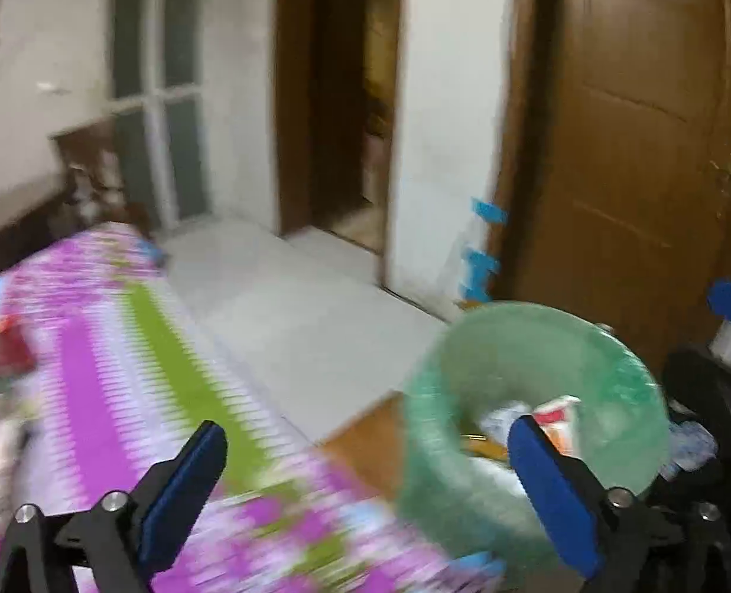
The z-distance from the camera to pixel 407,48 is 44 inches.
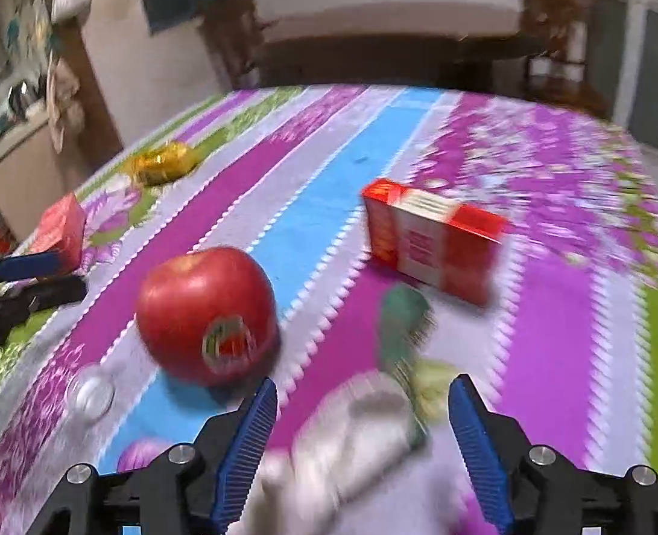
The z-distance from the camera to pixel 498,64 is 61 inches.
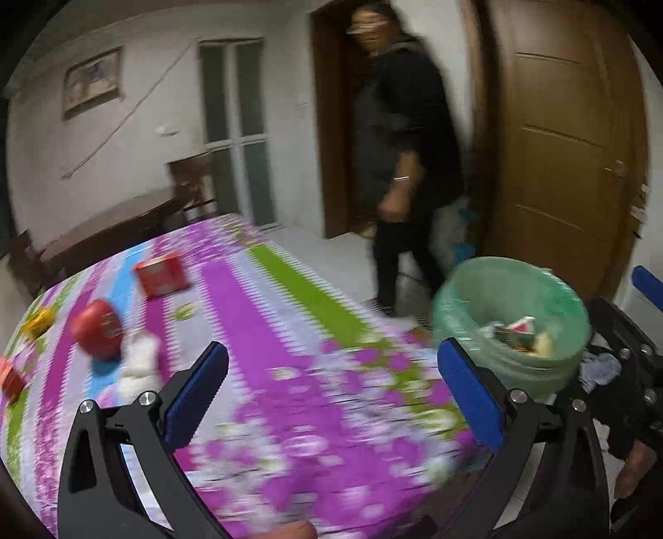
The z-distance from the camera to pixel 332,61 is 62 inches.
